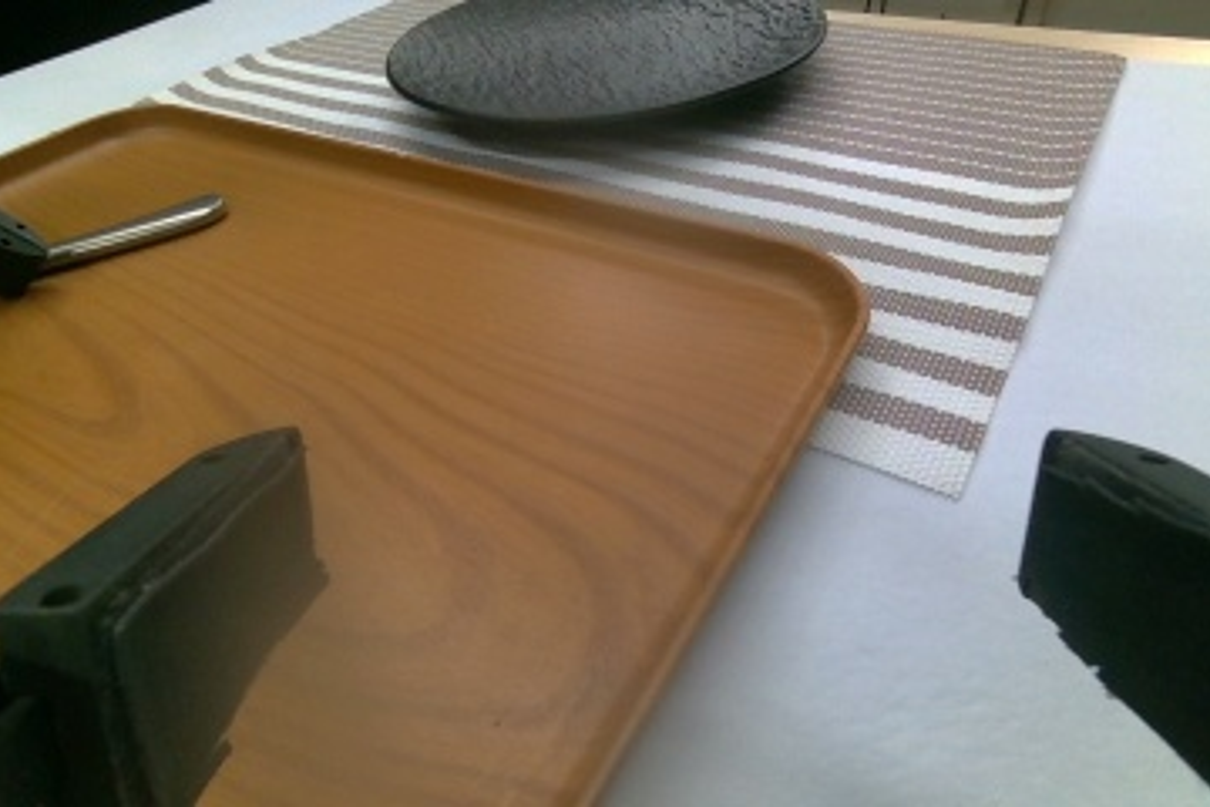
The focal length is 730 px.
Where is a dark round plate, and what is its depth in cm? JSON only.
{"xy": [505, 58], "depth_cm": 35.9}
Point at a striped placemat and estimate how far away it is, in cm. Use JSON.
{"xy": [902, 159], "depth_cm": 27.6}
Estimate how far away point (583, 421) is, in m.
0.188
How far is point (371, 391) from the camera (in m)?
0.203
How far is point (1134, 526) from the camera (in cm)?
7.6
